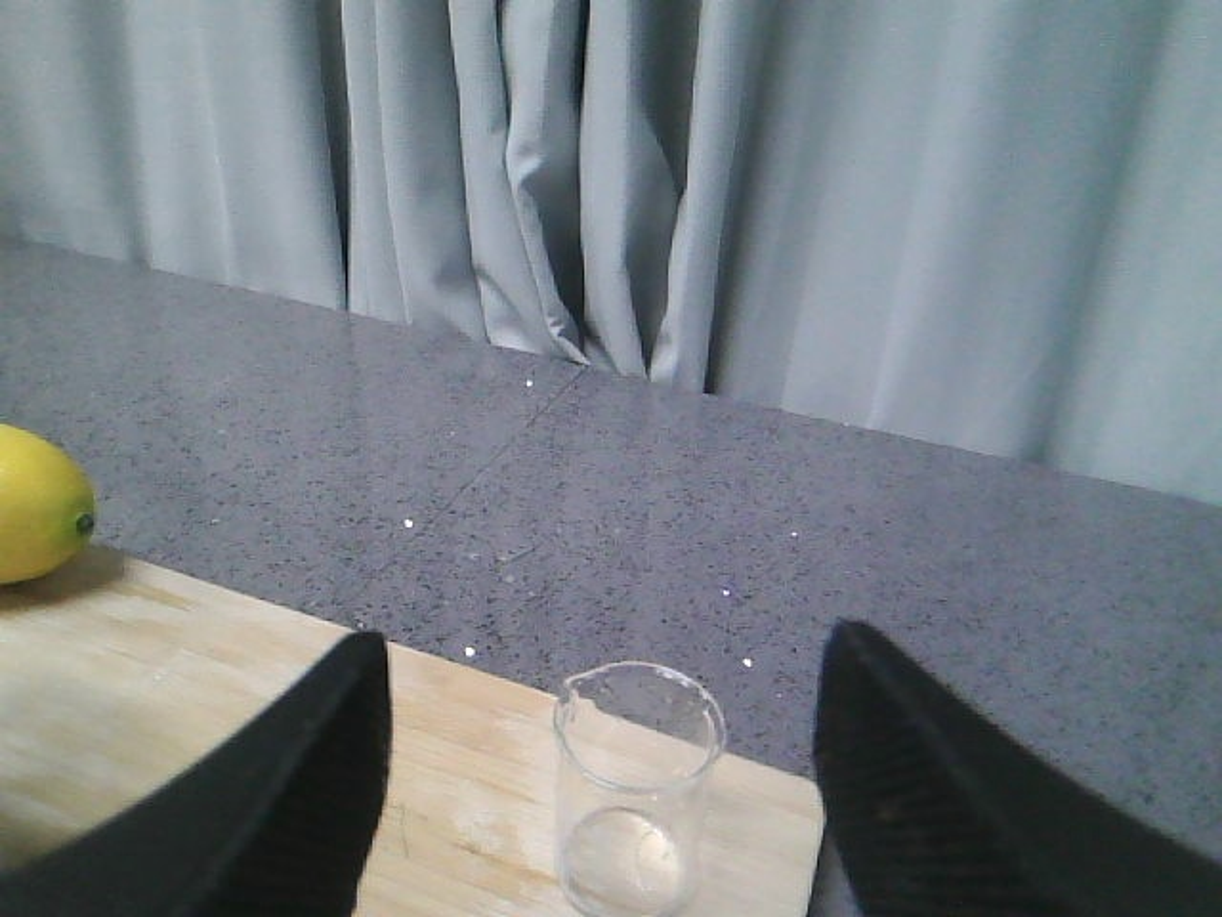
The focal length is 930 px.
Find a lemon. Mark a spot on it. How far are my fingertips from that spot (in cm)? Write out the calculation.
Where the fingertips would meet: at (623, 692), depth ≈ 11.7 cm
Lemon: at (35, 499), depth ≈ 35.8 cm
Ahead = object depth - fingertip depth = 35.8 - 11.7 = 24.1 cm
Right of the fingertips ≈ -22.2 cm
Down from the fingertips ≈ -0.9 cm
Total distance = √(ahead² + right² + down²) = √(24.1² + (-22.2)² + (-0.9)²) = 32.8 cm
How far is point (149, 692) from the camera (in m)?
0.338
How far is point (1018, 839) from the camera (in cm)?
7.0
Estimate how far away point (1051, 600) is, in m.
0.463
